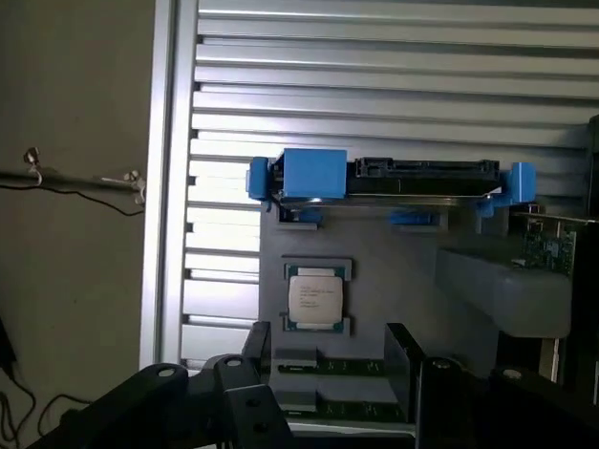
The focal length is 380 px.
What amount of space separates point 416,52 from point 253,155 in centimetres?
15.8

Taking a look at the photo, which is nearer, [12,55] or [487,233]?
[487,233]

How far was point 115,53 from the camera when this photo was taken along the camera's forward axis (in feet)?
3.81

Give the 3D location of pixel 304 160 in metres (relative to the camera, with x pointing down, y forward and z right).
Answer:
(-0.026, 0.154, 0.002)

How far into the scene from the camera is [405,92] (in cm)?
30.9

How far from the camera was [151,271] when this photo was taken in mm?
319

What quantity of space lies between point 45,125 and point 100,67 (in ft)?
0.85

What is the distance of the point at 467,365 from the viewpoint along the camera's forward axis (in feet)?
0.99

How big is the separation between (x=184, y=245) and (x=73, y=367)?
1.17 m

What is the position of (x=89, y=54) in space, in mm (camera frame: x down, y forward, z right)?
(-531, 1168, -658)

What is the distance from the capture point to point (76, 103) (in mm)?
1174

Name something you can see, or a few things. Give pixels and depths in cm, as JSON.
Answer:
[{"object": "cpu", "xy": [317, 298], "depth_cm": 29.4}, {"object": "grey holder", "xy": [395, 282], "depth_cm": 30.6}]

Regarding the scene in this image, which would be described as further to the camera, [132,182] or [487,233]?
[132,182]

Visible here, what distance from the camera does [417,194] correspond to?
0.516 ft

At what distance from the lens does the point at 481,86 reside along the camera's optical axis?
305mm

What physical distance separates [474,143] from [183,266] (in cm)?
26.3

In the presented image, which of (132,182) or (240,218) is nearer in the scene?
(240,218)

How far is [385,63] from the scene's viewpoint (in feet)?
1.01
